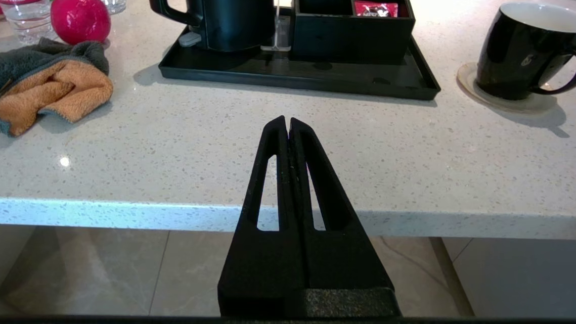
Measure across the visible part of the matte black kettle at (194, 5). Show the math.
Real size ≈ 16.6 cm
Edges: (150, 5), (273, 5)
Size in the image = 273 - 150 = 123 px
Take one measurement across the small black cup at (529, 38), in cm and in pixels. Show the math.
Real size ≈ 11.5 cm
Edges: (529, 3), (529, 95)
Size in the image = 95 - 3 = 92 px
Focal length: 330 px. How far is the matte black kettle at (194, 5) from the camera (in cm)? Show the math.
Depth = focal length × real size / size in the image = 330 × 16.6 / 123 = 44.5 cm
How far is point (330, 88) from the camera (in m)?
0.420
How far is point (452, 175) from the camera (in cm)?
32.1
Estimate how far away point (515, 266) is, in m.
0.809
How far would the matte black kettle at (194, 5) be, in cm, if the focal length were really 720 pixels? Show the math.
Depth = focal length × real size / size in the image = 720 × 16.6 / 123 = 97.2 cm
